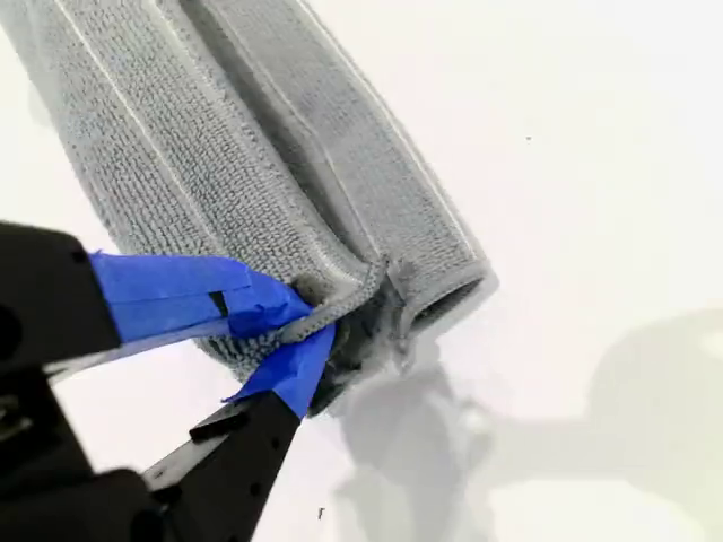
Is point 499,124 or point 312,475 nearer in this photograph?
point 499,124

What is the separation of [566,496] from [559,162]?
0.10 metres

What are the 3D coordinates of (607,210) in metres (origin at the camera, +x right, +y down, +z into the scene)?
(0.066, -0.016, 0.140)

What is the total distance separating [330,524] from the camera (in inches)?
8.20

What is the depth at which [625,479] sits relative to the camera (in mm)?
145

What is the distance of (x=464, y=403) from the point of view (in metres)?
0.17

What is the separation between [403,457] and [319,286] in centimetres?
8.1

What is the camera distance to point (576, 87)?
0.14m

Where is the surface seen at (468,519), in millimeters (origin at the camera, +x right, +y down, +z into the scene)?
(35, 85, 175)

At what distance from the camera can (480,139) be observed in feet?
0.52

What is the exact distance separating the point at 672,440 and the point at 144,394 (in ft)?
0.77

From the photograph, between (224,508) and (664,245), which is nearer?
(224,508)

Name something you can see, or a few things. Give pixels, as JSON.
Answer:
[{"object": "folded towel", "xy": [260, 169]}]

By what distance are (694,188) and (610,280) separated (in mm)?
31

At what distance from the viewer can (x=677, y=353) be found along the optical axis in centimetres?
13.5

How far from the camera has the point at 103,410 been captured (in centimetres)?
28.9

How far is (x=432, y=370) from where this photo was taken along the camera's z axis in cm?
17.7

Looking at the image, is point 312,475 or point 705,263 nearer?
point 705,263
